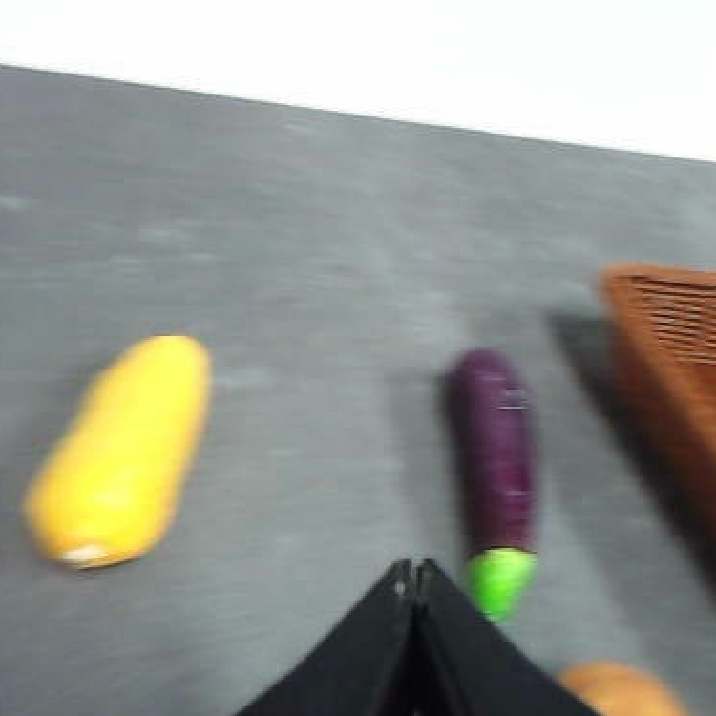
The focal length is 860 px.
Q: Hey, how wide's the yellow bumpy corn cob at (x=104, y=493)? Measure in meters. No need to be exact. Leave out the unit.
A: 0.05
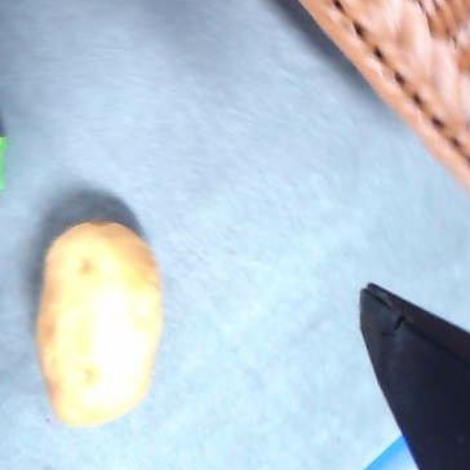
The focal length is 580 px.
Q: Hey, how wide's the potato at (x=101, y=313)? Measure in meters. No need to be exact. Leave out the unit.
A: 0.06
